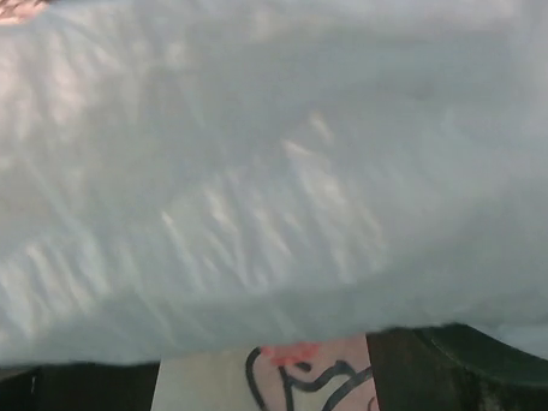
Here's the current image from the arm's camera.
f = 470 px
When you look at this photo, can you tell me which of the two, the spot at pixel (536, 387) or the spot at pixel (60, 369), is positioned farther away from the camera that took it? spot at pixel (60, 369)
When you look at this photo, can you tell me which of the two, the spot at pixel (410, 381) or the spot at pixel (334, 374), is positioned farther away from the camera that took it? spot at pixel (334, 374)
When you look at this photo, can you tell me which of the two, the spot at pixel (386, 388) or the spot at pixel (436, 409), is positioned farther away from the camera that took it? spot at pixel (386, 388)
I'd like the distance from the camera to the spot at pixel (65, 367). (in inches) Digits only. 3.2
